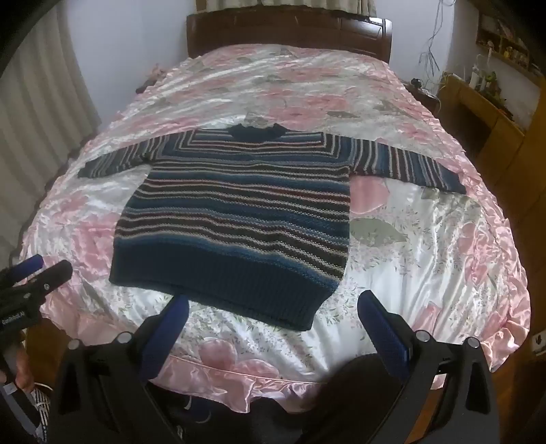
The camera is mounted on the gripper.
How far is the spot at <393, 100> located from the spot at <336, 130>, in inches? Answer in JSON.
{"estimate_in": 22}
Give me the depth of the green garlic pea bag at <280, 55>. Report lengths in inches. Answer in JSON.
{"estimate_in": null}
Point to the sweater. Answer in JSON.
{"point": [232, 218]}
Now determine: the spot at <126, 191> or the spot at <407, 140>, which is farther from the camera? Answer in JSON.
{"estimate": "spot at <407, 140>"}
